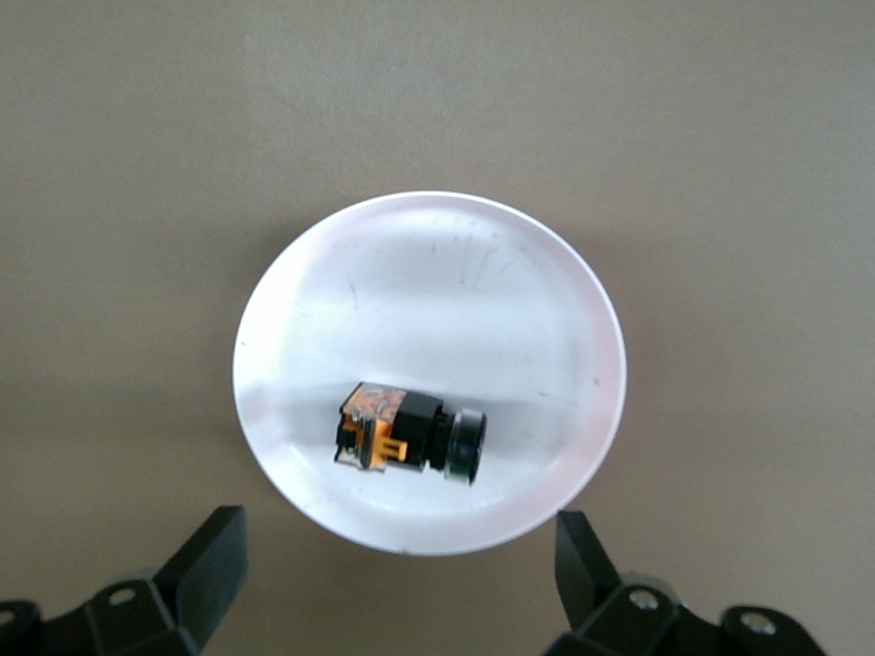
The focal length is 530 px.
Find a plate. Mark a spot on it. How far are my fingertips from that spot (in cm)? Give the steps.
Where the fingertips would meet: at (406, 523), depth: about 16.4 cm
Plate: at (442, 294), depth: about 25.6 cm
Ahead = object depth - fingertip depth = 25.6 - 16.4 = 9.2 cm
Right of the fingertips: about 1.1 cm
Down from the fingertips: about -7.7 cm
Straight-line distance = sqrt(ahead^2 + right^2 + down^2) = sqrt(9.2^2 + 1.1^2 + (-7.7)^2) = 12.0 cm
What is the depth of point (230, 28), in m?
0.222
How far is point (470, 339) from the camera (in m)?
0.263
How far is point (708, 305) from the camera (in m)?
0.260
